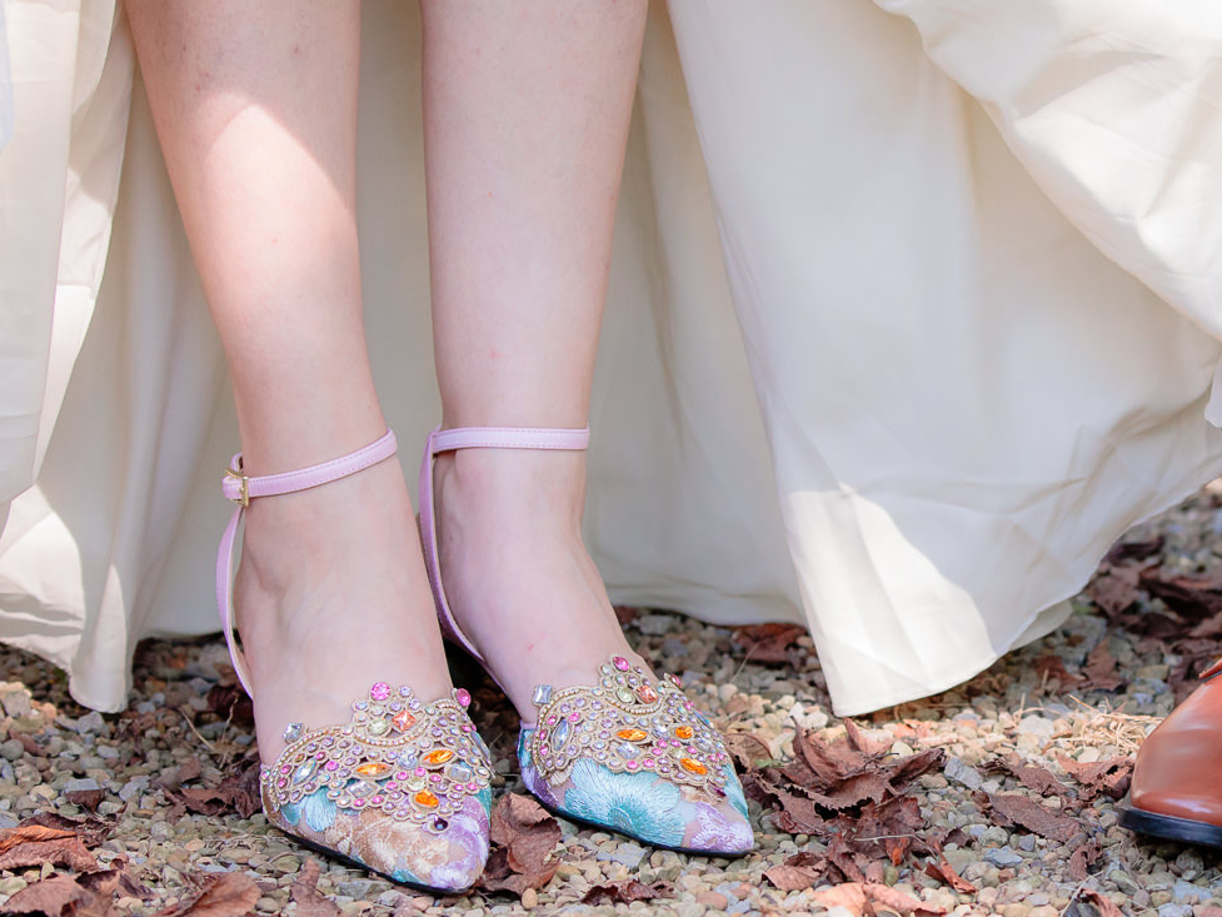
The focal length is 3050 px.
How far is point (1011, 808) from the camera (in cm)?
131.9
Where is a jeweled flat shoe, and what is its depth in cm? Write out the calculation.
Pixel: (382, 746)
Edge pixels: (239, 459), (433, 885)
Apparent size = sqrt((433 - 239)^2 + (885 - 459)^2) = 468 px
Real size: about 19.2 cm
Depth = focal length * real size / apparent size = 3050 * 19.2 / 468 = 125.1 cm
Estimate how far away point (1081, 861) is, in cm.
127.7
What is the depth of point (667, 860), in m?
1.268
